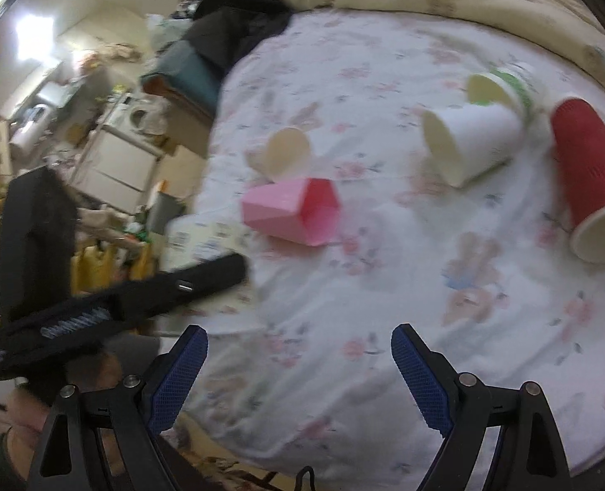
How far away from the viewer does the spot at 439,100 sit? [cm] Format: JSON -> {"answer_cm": 23.8}
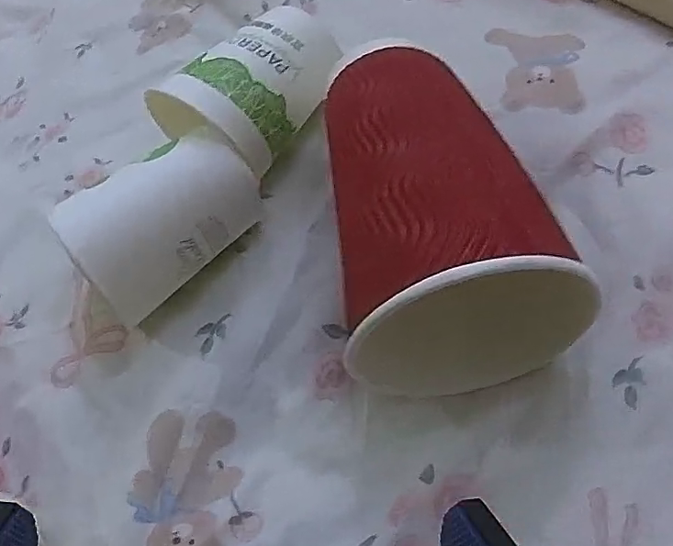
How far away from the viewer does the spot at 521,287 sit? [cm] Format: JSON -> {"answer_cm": 15.5}
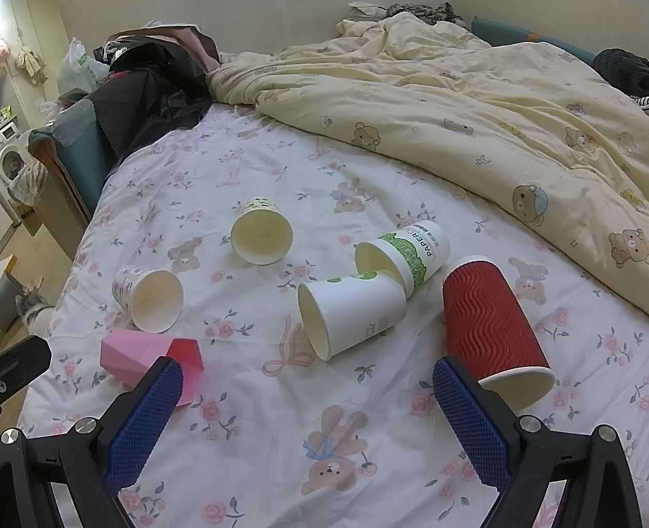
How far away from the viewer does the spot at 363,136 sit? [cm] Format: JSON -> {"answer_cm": 49.4}
